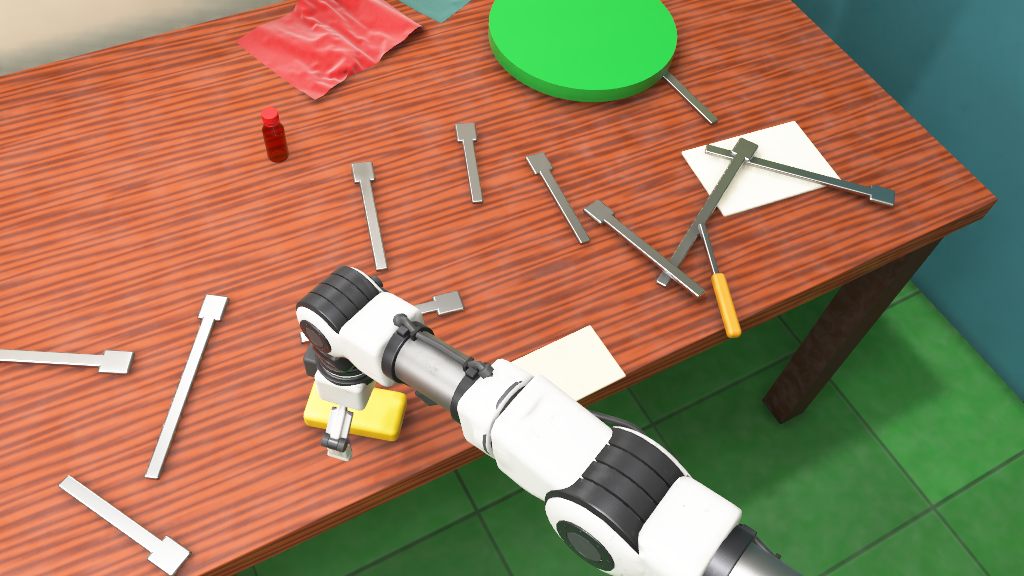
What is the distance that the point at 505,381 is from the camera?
71.4 cm

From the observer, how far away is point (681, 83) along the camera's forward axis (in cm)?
150.5

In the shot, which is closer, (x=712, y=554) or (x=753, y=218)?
(x=712, y=554)

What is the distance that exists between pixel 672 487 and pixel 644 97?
3.097ft

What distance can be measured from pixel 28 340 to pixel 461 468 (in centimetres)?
97.6

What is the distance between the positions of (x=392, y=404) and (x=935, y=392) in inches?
60.69

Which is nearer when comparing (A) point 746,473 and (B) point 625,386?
(B) point 625,386

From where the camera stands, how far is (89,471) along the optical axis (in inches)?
41.22

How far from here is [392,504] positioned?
1.84 metres

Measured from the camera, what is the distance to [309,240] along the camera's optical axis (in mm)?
1261

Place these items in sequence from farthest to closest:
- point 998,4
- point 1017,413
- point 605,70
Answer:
point 1017,413 > point 998,4 > point 605,70

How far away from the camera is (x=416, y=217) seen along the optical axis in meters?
1.30

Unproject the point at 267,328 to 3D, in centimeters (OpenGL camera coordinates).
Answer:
(-32.8, -5.4, -117.5)

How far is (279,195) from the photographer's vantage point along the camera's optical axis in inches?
51.26

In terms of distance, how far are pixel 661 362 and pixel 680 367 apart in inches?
35.34

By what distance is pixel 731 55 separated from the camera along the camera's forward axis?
5.105 ft

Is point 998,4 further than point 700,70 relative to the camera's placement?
Yes

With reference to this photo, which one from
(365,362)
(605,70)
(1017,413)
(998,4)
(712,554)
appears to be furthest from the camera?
(1017,413)

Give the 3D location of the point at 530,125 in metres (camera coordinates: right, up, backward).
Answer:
(0.030, 0.264, -1.422)

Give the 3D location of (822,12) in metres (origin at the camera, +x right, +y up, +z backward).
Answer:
(0.785, 0.696, -2.216)

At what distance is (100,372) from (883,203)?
1.16 m

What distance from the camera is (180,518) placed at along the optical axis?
102.4cm

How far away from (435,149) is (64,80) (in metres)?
0.60
